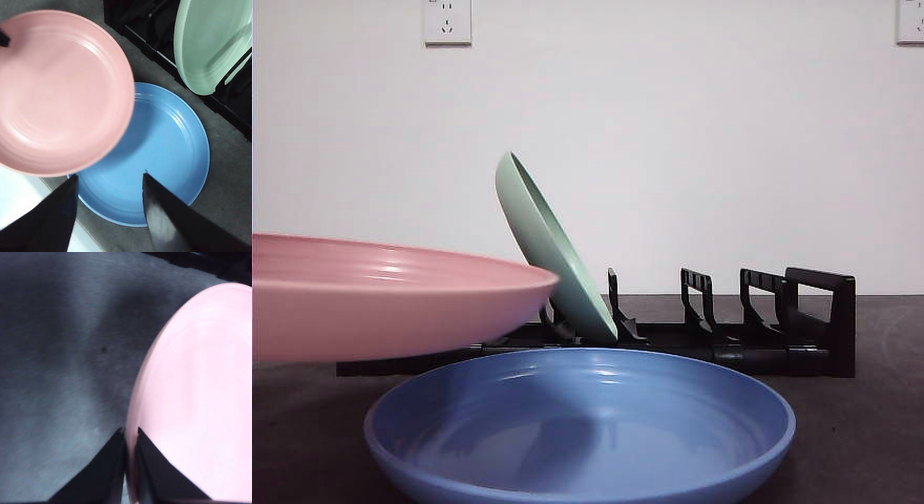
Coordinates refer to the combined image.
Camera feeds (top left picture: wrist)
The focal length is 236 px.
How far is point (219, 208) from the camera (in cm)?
32.2
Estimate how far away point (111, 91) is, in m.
0.28
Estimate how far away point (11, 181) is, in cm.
33.7
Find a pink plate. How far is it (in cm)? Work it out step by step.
Position in the image: (44, 92)
Edge pixels: (6, 47), (103, 156)
Apparent span = sqrt((103 - 6)^2 + (156 - 47)^2) = 146 px
Physical span ≈ 16.3 cm
Depth = focal length * physical span / apparent span = 236 * 16.3 / 146 = 26.3 cm
